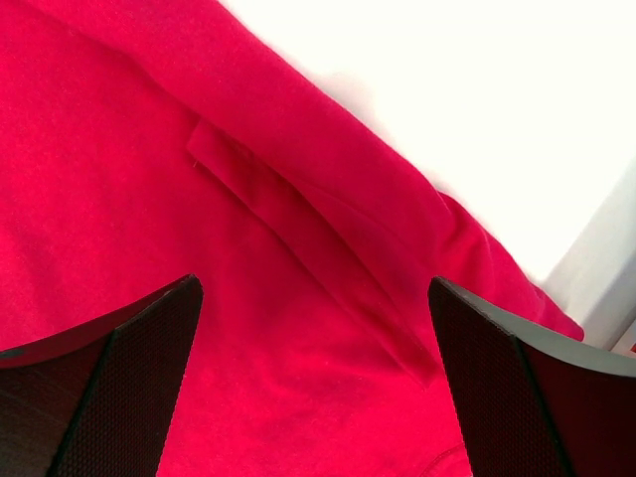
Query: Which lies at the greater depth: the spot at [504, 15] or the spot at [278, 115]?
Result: the spot at [504, 15]
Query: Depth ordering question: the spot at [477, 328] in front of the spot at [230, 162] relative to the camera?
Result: yes
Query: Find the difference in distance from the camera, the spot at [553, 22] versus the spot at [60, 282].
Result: 1.1 inches
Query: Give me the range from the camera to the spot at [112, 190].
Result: 6.2 inches
